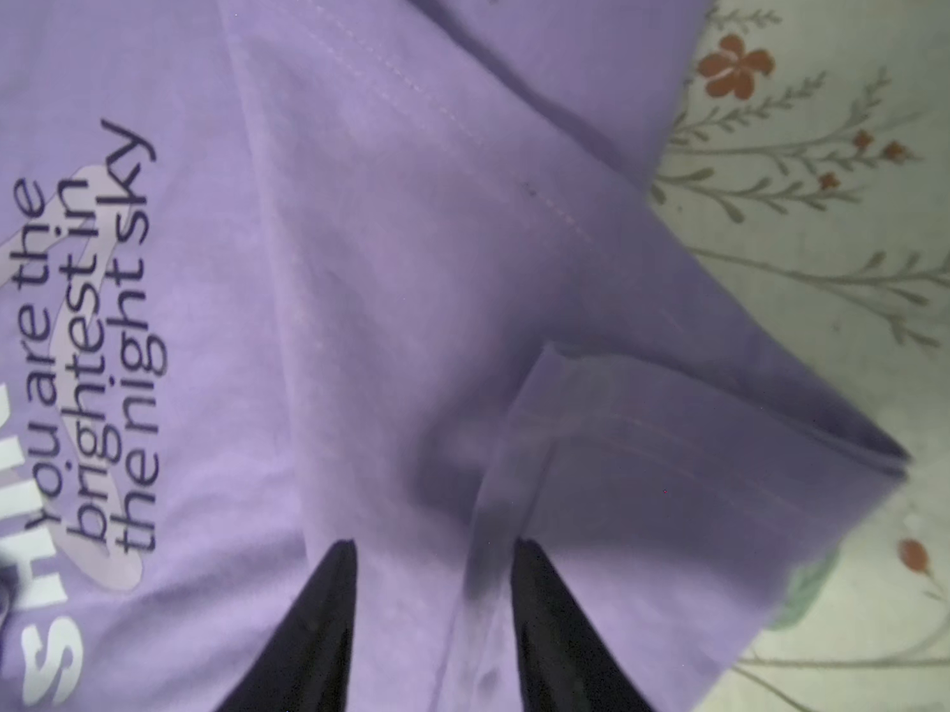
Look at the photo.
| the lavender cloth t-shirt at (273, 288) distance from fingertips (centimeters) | 7.7 |
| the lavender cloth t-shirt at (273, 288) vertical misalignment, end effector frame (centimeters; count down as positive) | -4.1 |
